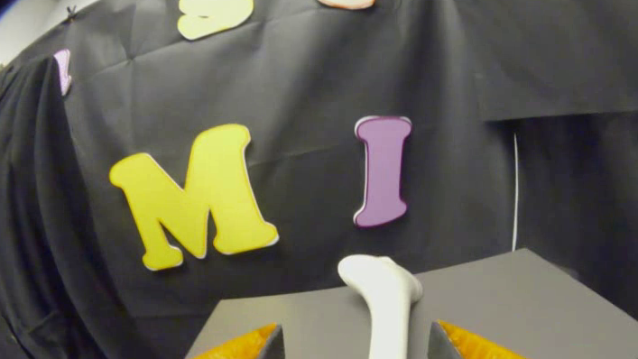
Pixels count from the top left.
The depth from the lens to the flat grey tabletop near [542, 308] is 0.230m.
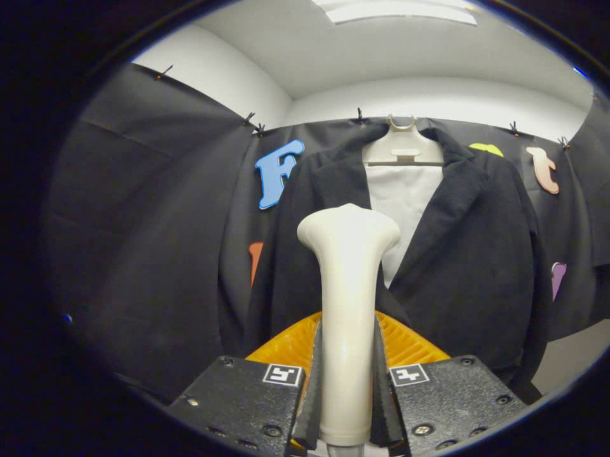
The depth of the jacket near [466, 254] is 0.169m.
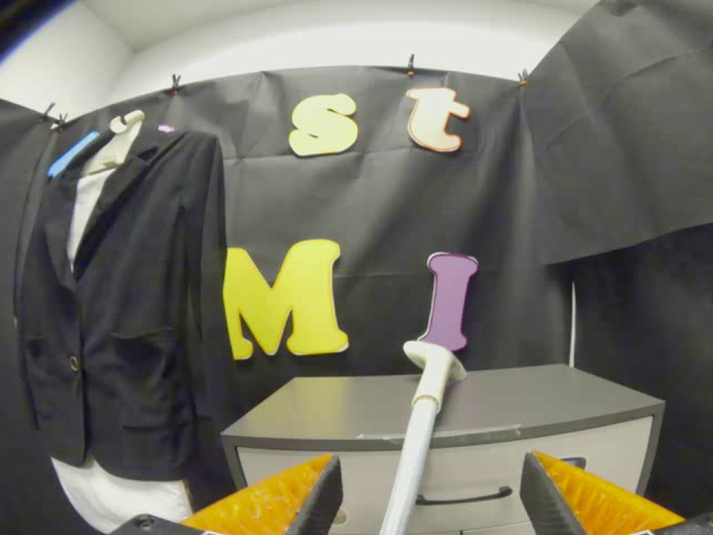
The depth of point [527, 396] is 0.422m.
